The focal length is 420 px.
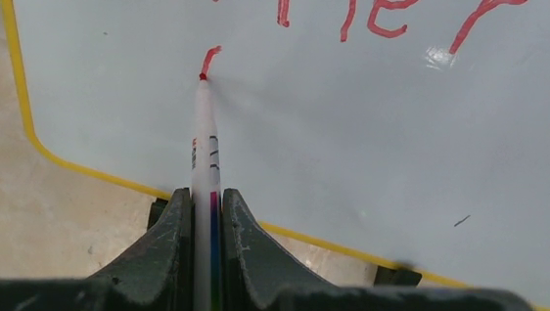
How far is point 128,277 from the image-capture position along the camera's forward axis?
0.071 meters

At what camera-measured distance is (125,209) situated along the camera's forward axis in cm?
27.4

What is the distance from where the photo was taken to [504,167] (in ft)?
0.670

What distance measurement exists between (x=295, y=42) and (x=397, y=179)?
9.0cm

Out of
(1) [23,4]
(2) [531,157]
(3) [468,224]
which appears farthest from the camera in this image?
(3) [468,224]

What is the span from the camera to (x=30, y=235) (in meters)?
0.266

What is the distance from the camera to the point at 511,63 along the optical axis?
0.169 metres

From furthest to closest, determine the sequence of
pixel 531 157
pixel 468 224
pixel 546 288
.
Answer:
pixel 546 288 > pixel 468 224 > pixel 531 157

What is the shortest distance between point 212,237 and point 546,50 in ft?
0.458

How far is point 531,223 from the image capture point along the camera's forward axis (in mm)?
226

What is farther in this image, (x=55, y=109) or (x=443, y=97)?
(x=55, y=109)

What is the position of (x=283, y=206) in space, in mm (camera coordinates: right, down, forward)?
(4, 29, 246)

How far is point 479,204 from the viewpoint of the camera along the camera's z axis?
0.223 meters

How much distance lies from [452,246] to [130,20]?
20.6 centimetres

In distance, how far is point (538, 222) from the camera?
225 millimetres

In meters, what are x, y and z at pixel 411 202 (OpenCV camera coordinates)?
(0.069, 0.024, 0.229)

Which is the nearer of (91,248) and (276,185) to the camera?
(276,185)

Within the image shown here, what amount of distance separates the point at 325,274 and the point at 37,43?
8.73 inches

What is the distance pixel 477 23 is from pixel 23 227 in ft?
0.917

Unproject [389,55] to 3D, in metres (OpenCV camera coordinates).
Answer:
(0.044, -0.040, 0.173)

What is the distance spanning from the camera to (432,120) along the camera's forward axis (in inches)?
7.55

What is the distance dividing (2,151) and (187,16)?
18.3cm

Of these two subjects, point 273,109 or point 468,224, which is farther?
point 468,224
